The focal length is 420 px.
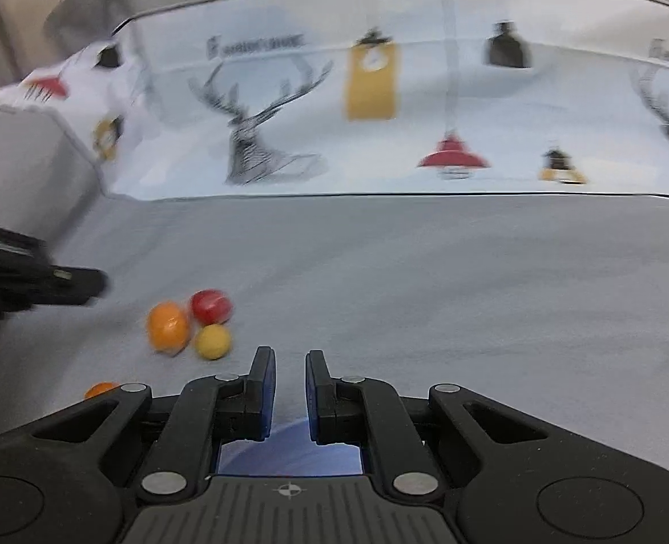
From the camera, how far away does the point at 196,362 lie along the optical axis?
1.021 ft

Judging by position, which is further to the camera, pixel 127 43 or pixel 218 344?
pixel 127 43

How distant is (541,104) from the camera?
45.7cm

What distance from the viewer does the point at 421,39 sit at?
0.46 meters

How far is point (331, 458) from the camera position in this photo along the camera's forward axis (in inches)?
9.43

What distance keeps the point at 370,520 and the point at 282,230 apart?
0.38 meters

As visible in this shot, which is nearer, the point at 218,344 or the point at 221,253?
the point at 218,344

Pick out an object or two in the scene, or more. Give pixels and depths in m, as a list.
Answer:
- wrapped orange fruit (168, 325): 0.308 m
- small yellow fruit (213, 341): 0.306 m
- blue plate (289, 454): 0.236 m
- red fruit (210, 306): 0.326 m

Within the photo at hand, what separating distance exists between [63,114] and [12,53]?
604 millimetres

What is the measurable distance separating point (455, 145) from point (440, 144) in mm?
19

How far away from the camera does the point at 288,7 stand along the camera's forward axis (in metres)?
0.47

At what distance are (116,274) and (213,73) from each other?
1.014 ft

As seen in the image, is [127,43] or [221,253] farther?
[127,43]

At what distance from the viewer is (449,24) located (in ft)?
1.46

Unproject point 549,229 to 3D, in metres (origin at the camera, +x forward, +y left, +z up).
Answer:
(0.381, -0.213, 0.040)

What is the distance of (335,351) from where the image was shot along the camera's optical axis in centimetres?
31.3

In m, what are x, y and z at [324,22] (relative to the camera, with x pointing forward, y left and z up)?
(0.474, 0.006, 0.314)

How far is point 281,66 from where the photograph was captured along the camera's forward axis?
1.663 ft
